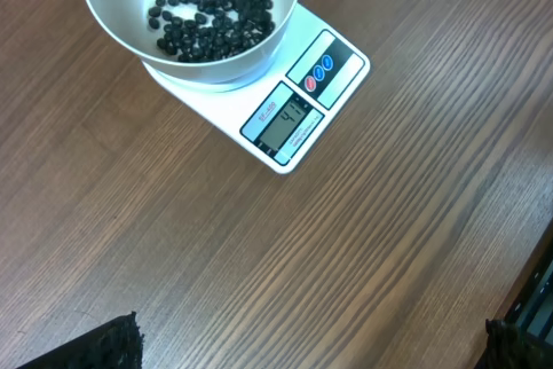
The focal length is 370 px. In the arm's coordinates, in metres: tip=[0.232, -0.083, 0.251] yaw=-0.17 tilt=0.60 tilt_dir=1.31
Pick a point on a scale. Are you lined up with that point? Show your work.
Scale: pixel (273, 108)
Where the gripper would land, going straight down: (302, 281)
Offset right in the picture ≈ -0.032 m
Offset up in the picture ≈ 0.164 m
Picture right, in the arm's axes = (cos(yaw), sin(yaw)) = (cos(-0.17), sin(-0.17)) = (0.986, -0.169)
Picture up, in the arm's axes = (-sin(yaw), cos(yaw)) = (0.169, 0.986)
Move = offset right × picture right + offset up × picture up = -0.032 × (0.986, -0.169) + 0.164 × (0.169, 0.986) = (-0.004, 0.167) m
Target = tip + move = (0.232, -0.083) + (-0.004, 0.167) = (0.228, 0.084) m
Distance to move = √((-0.004)² + 0.167²) = 0.167 m
Lined up (within 0.02 m)? 0.167 ≥ 0.02, so no
